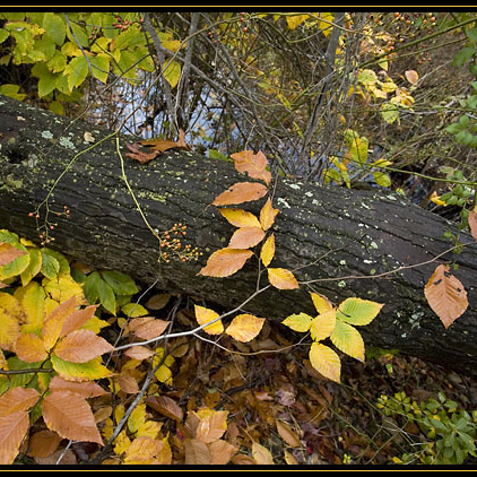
(1) Does a 0.035 meters opening suffice to grasp the dead leaf on log at (445, 295) across its width? True or false?
Solution: false
